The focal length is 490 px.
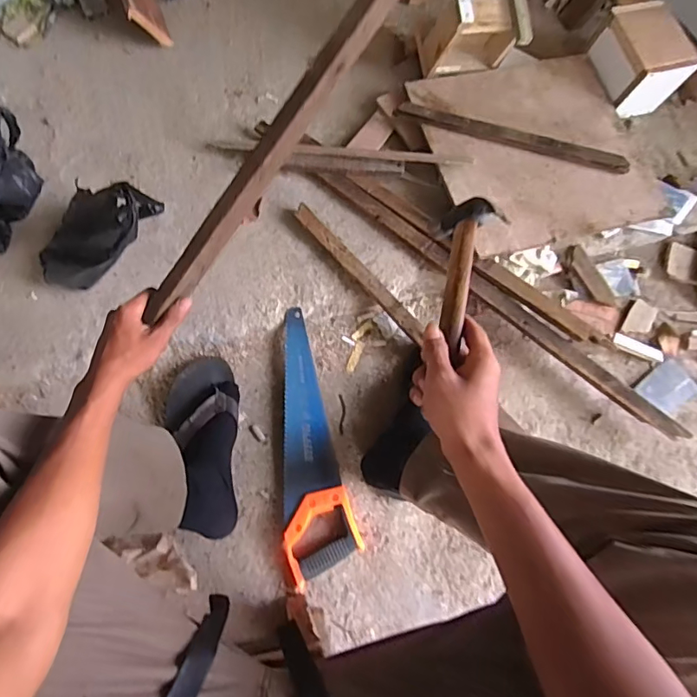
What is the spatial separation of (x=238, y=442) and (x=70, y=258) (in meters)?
0.406

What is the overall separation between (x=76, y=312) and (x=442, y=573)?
743 millimetres

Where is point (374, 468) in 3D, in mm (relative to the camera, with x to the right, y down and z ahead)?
(32, 185, 794)

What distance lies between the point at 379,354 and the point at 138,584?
0.545 meters

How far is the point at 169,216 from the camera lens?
0.850 metres

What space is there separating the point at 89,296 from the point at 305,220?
40.6 cm

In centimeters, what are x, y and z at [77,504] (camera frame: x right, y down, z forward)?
(-23.3, 13.3, 39.2)

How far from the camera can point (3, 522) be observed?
0.350 metres

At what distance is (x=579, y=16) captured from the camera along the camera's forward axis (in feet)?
3.484

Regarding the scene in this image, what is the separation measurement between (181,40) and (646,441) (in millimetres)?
1162

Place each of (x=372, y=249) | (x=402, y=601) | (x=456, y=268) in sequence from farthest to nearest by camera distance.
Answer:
(x=372, y=249), (x=402, y=601), (x=456, y=268)

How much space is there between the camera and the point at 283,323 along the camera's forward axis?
855 millimetres

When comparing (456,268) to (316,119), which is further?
(316,119)

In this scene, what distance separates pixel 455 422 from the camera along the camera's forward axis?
1.428 feet

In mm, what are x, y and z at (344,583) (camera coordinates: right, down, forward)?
(-16, 364, 797)

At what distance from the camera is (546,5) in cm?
111.3

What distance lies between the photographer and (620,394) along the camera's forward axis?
0.903 metres

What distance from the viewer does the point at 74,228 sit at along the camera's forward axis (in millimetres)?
690

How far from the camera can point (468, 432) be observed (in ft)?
1.418

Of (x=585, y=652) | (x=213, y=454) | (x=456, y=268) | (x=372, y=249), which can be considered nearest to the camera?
(x=585, y=652)

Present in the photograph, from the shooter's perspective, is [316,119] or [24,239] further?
[316,119]

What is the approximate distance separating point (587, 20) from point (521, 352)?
2.358 feet
